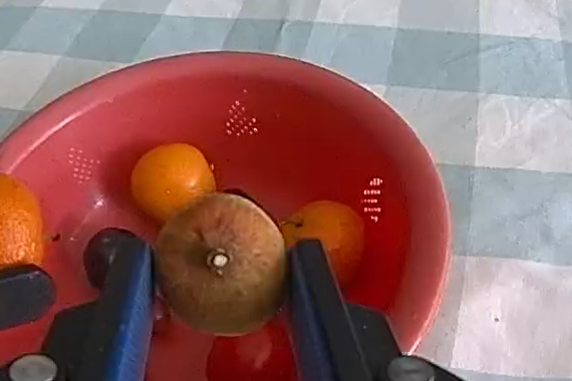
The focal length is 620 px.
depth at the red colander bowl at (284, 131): 11 in.
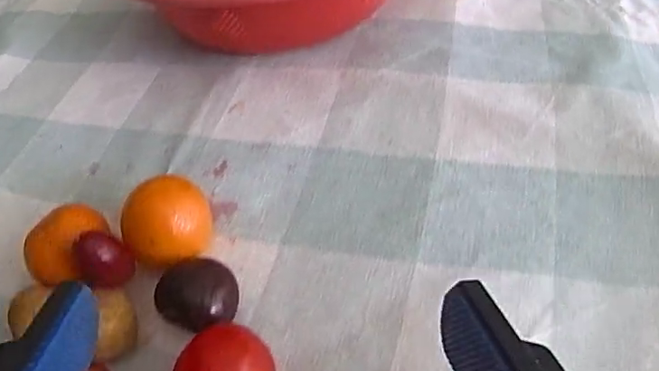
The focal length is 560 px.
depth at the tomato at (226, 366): 6 in.
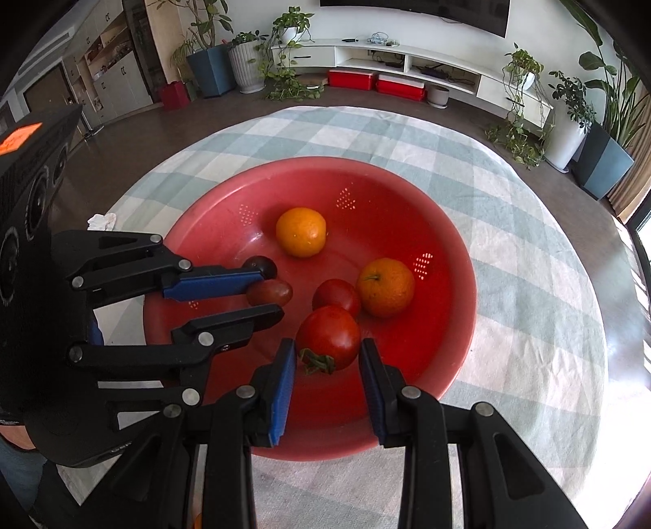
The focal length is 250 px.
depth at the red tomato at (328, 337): 4 in.
